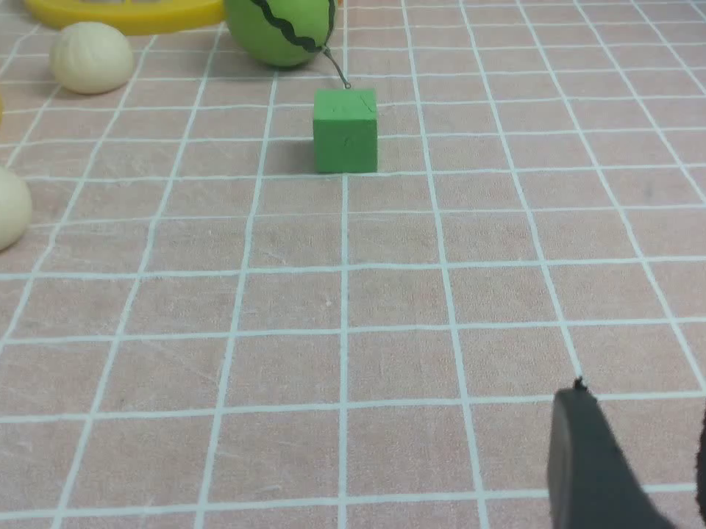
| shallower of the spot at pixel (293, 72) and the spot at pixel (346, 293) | The spot at pixel (346, 293) |
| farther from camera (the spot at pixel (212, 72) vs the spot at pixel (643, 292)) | The spot at pixel (212, 72) |
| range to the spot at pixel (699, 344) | 28 centimeters |
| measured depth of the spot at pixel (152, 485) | 24 centimeters |
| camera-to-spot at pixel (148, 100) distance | 45 centimeters |
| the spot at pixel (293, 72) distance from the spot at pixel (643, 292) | 29 centimeters |
